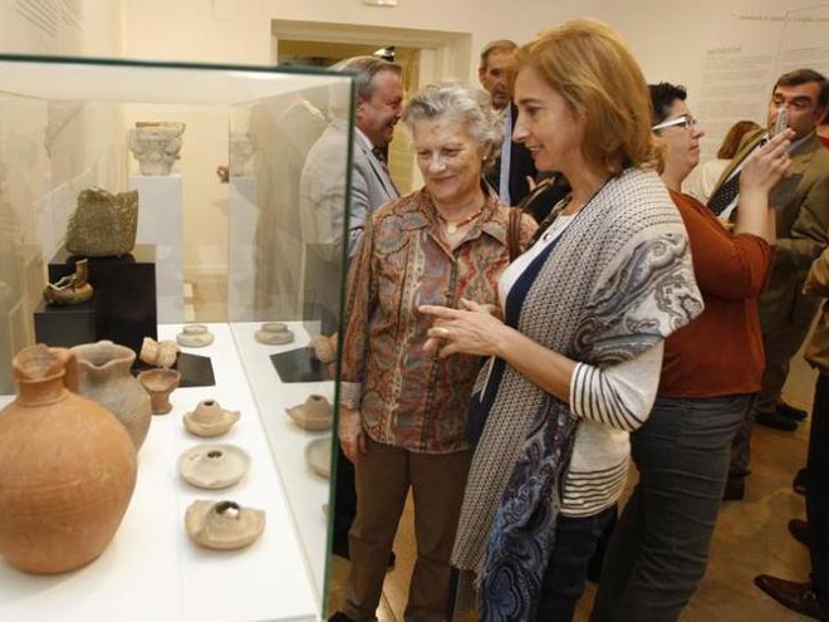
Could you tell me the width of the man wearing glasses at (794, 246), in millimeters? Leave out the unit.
435
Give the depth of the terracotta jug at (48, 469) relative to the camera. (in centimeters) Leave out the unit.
104.0
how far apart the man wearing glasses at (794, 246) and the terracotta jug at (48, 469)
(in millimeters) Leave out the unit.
2657
